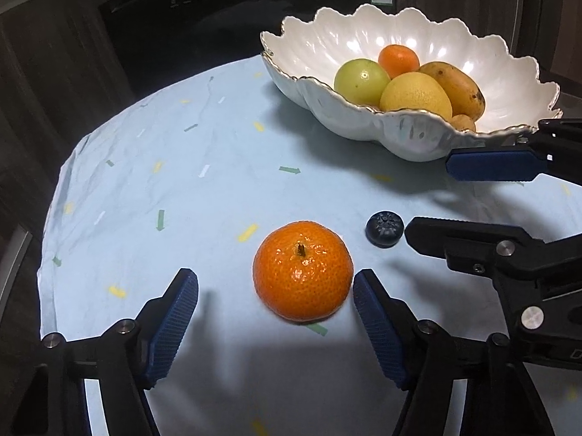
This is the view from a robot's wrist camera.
Question: What's the actual width across the tangerine at (303, 267) in mm? Reply in plain English.
Answer: My estimate is 45 mm.

Question: Depth reading at the blueberry at (385, 227) in mm? Reply in plain English.
Answer: 142 mm, roughly.

Question: How far would I have to move to get from the blueberry at (385, 227) to the tangerine at (303, 267) in a straight line in mm? Reply in plain English.
Answer: About 61 mm.

Question: From where the camera stands, is the tangerine at (303, 267) or the white scalloped bowl at (303, 59) closer? Reply in plain English.
Answer: The tangerine, I think.

